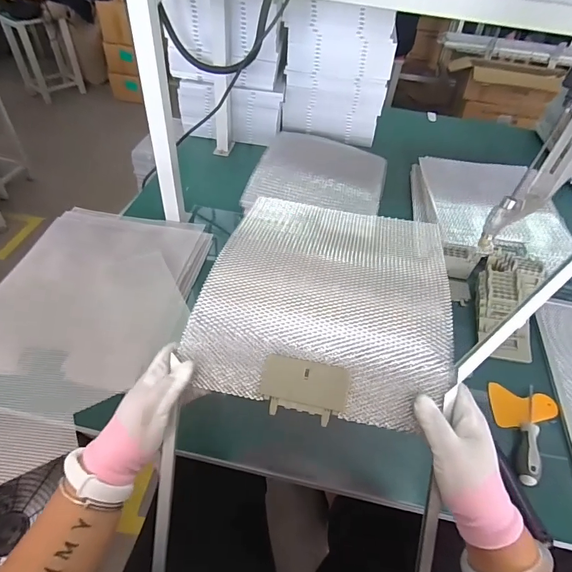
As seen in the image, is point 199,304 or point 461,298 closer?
point 199,304

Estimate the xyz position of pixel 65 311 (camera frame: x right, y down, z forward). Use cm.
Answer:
(-32.4, 3.7, 57.2)

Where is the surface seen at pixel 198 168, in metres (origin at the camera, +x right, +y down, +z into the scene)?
(-0.233, -0.311, 1.031)

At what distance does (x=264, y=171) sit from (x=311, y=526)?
0.911 meters

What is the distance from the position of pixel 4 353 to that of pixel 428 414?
0.551 meters

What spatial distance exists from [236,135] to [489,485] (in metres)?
0.937

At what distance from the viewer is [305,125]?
3.462 ft

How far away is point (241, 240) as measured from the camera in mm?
500

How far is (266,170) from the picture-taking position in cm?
86.3

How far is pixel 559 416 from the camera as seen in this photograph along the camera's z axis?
58.4cm

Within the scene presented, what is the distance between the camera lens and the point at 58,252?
671 mm

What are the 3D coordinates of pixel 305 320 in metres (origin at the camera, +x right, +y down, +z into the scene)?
(0.021, 0.037, 0.419)

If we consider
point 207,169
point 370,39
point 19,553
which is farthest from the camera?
point 207,169

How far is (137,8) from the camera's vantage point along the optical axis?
20.61 inches

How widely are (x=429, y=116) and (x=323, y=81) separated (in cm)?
45.4

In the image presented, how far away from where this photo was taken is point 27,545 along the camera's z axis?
1.127 ft

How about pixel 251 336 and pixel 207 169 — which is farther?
pixel 207 169

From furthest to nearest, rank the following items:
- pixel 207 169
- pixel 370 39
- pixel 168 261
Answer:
1. pixel 207 169
2. pixel 370 39
3. pixel 168 261

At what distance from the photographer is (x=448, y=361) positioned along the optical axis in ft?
1.269

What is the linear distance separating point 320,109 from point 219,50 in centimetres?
29.6

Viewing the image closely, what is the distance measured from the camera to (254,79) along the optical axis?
0.931 m

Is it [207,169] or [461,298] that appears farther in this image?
[207,169]

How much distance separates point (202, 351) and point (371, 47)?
33.20 inches
